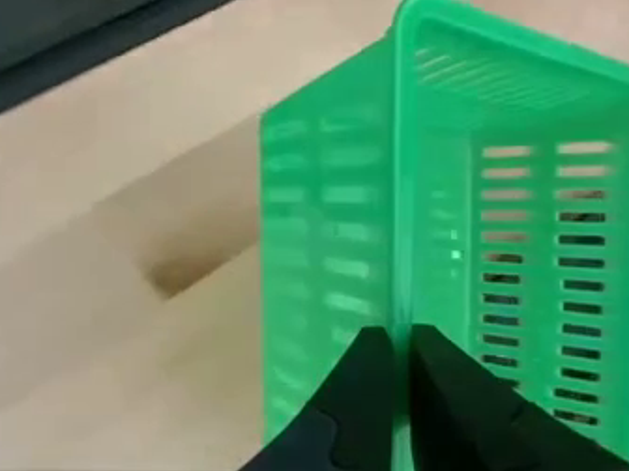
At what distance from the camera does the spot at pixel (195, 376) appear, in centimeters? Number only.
24.2

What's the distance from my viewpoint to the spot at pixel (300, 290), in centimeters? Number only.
14.6

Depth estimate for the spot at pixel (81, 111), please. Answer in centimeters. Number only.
23.4

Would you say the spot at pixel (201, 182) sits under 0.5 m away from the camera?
yes

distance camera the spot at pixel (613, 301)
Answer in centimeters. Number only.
16.8

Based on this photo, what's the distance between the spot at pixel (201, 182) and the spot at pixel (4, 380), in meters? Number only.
0.102

